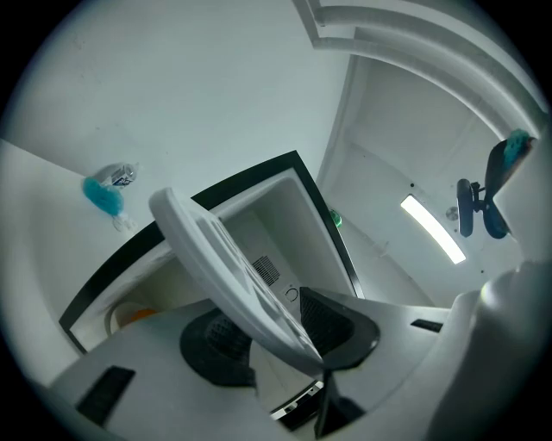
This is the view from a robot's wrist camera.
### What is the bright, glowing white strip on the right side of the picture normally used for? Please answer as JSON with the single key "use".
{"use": "lighting up the room"}

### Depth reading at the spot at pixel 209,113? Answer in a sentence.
In camera coordinates, the spot at pixel 209,113 has a depth of 447 millimetres.

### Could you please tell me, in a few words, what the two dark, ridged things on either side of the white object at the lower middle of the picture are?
Gripper fingers

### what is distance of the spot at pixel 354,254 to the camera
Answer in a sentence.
The range from the camera to the spot at pixel 354,254 is 2349 millimetres.

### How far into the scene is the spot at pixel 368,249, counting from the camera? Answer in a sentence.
In this image, the depth of the spot at pixel 368,249 is roughly 2359 millimetres.

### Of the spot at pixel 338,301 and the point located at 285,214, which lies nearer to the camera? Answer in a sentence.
Checking the spot at pixel 338,301 against the point located at 285,214, the one with less depth is the spot at pixel 338,301.

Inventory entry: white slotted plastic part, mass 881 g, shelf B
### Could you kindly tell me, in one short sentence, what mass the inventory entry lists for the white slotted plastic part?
The listed mass is 881 g.

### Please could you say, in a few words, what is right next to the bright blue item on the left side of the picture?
A small, crumpled, silvery-clear item

